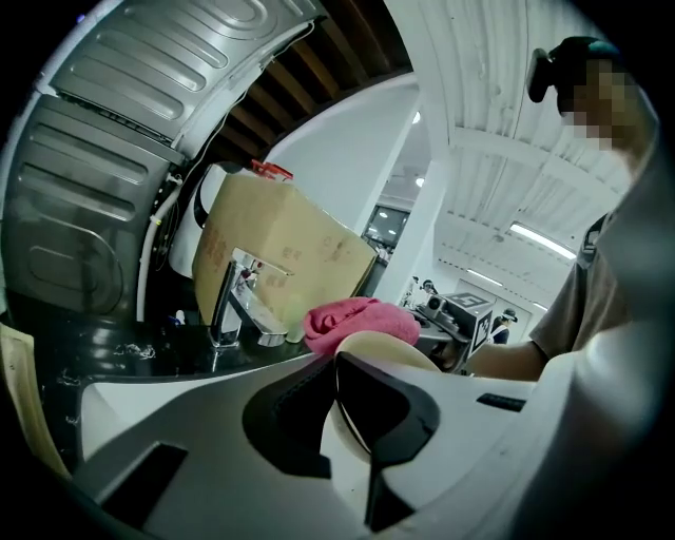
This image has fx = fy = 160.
Seen from the camera, the tan bowl near [384, 346] lies at a depth of 14.1 centimetres.
The distance between the lens and the chrome faucet near [237, 305] is 19.1 centimetres.
The distance from the camera to the spot at [195, 197] comes out to 81.3 centimetres.
Along the camera's viewing axis, the spot at [311, 150] is 123.0 centimetres out.
Looking through the camera, the spot at [460, 173] is about 168.4 centimetres away.
The distance of the tan bowl near [384, 346] from the spot at [460, 173] is about 266.8 centimetres.
